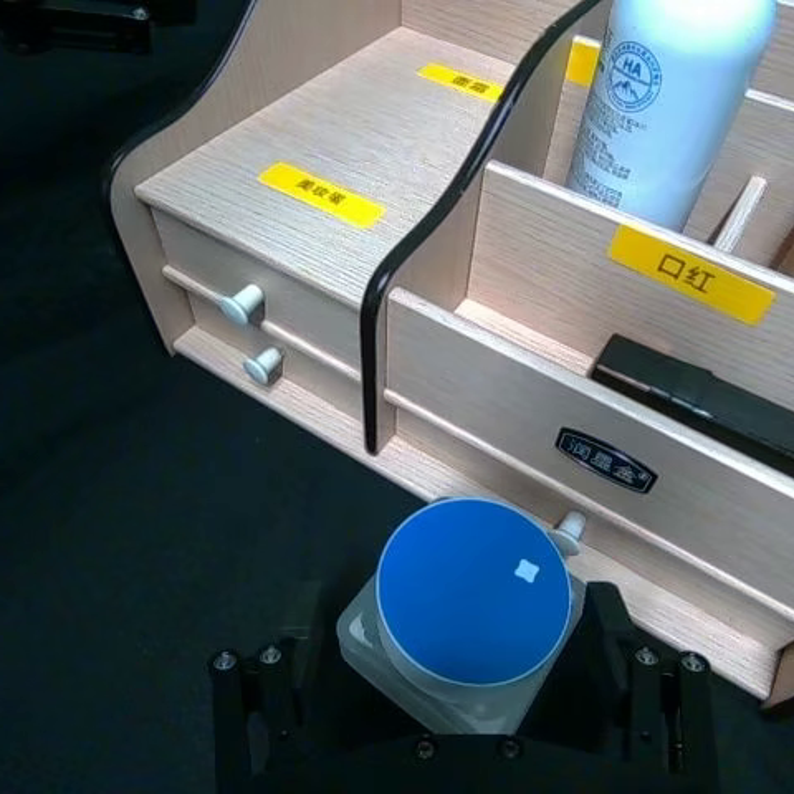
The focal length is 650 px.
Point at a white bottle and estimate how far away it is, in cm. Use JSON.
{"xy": [667, 100], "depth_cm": 17.8}
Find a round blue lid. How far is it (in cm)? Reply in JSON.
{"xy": [472, 601], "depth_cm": 17.5}
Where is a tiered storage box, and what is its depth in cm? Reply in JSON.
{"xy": [313, 157], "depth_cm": 24.9}
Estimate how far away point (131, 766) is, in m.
0.193
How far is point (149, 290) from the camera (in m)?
0.262
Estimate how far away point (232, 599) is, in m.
0.225
